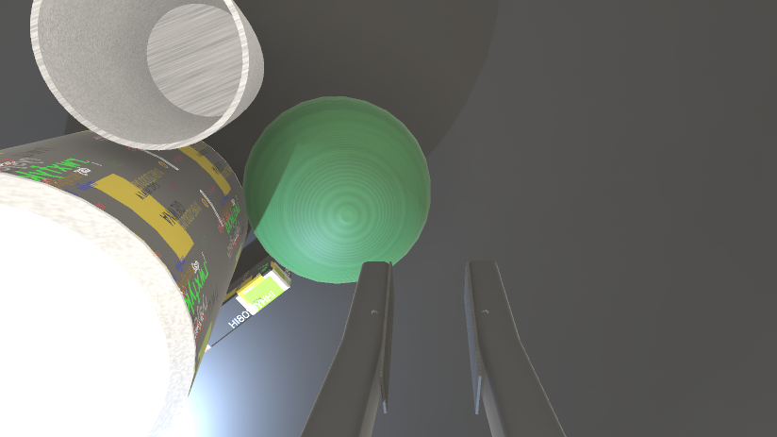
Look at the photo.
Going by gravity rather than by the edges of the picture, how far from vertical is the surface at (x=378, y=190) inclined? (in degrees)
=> 67°
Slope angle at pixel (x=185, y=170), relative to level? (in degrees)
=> 90°
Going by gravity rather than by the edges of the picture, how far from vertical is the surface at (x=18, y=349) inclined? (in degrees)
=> 90°
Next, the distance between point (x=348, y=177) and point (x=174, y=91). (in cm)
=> 9 cm
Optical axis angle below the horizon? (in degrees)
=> 71°
